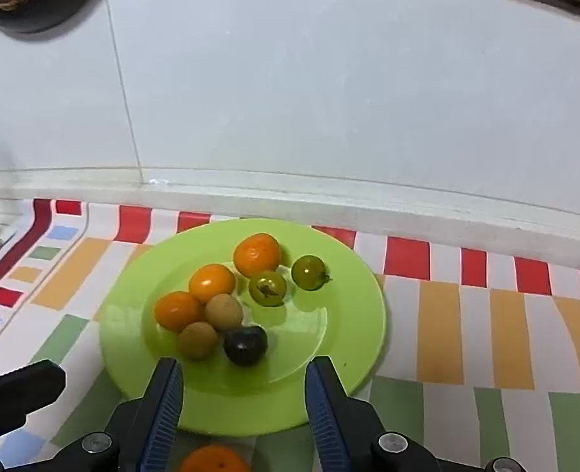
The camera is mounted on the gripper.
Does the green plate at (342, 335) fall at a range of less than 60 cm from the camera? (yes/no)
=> Yes.
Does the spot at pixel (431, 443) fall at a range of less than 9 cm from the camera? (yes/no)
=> No.
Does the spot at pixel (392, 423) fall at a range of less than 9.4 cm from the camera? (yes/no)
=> No.
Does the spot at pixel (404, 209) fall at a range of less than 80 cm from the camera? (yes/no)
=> Yes.
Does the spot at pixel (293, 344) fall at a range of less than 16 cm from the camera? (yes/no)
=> No.
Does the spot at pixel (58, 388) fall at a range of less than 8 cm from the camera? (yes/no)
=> No.
